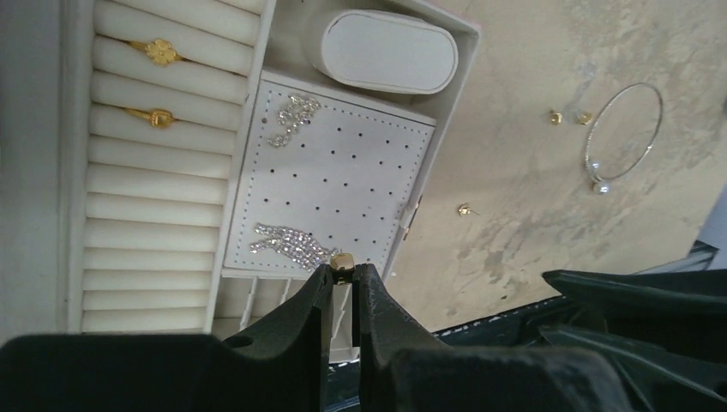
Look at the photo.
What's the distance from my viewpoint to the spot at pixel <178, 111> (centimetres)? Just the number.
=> 16.5
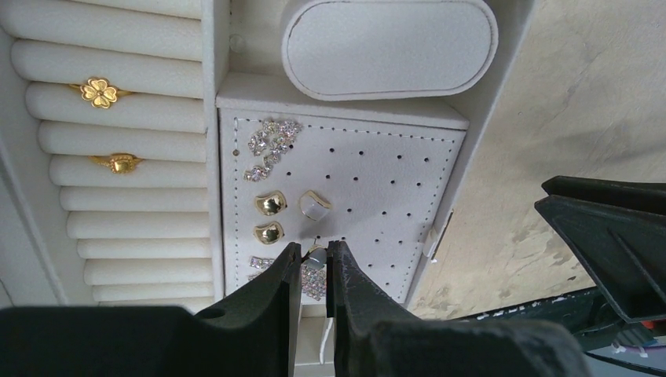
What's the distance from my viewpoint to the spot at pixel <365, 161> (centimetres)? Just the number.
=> 13.9
